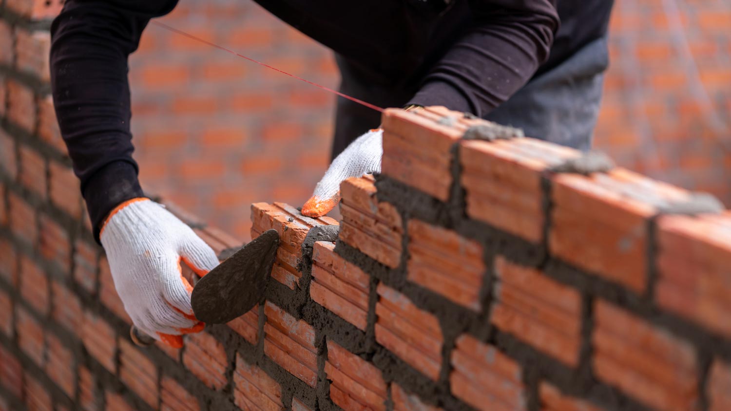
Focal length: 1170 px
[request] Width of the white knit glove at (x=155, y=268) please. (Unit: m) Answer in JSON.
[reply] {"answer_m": 0.111}
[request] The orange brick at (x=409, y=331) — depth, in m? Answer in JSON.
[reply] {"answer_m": 1.048}
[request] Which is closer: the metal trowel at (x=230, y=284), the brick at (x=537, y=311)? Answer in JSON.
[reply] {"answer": "brick"}
